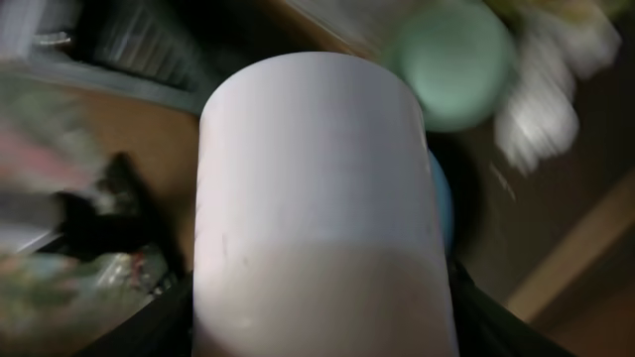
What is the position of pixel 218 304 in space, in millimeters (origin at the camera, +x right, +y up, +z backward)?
(-19, -26, -64)

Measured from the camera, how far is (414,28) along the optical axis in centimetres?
33.5

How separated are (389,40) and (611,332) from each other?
32.2cm

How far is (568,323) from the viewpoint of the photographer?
26.7 cm

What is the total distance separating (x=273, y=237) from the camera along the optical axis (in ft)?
0.209

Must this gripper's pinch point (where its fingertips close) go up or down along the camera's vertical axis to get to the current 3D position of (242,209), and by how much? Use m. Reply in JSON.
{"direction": "up", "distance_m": 0.028}

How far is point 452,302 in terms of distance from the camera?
0.077 m

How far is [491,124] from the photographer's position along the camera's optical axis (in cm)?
32.2

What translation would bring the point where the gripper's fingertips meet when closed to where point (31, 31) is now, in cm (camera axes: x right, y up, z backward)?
(-10.3, 8.8, -2.2)

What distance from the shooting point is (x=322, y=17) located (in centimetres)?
45.3

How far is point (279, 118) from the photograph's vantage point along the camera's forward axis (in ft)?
0.236

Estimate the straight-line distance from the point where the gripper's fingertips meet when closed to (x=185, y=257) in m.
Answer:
0.469

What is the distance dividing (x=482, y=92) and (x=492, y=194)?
0.103 m

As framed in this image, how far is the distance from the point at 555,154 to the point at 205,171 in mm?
327

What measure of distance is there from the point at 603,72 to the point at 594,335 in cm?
22.5

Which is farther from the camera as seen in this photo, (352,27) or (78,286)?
(78,286)

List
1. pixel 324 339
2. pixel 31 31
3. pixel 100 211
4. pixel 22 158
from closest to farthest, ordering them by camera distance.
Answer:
pixel 324 339
pixel 31 31
pixel 100 211
pixel 22 158

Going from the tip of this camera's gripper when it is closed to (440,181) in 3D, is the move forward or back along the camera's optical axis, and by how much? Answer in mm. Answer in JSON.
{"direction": "forward", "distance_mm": 199}

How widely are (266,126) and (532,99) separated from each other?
32.1 cm

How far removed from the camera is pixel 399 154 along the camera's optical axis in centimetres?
7.6

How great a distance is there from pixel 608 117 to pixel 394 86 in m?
0.306

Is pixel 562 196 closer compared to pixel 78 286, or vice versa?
pixel 562 196

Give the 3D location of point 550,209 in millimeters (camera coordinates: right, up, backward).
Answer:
(211, -29, -286)

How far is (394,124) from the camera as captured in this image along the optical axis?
79 mm

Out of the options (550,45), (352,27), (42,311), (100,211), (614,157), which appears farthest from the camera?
(42,311)

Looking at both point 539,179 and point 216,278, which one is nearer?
point 216,278

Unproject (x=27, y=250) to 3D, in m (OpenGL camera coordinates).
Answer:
(-0.352, -0.090, -0.391)
